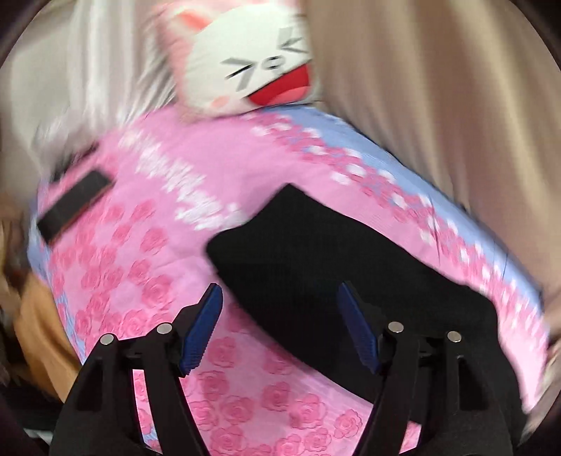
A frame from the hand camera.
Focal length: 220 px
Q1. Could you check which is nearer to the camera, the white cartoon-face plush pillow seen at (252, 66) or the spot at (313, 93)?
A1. The white cartoon-face plush pillow seen at (252, 66).

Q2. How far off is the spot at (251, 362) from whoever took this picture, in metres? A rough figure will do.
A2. 0.17 metres.

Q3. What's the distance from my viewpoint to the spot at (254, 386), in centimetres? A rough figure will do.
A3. 16 centimetres.

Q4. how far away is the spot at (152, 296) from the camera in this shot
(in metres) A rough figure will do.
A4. 0.19 metres.

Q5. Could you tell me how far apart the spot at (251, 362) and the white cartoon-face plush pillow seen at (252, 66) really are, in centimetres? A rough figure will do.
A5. 50 centimetres.

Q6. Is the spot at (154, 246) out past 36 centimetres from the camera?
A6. No.

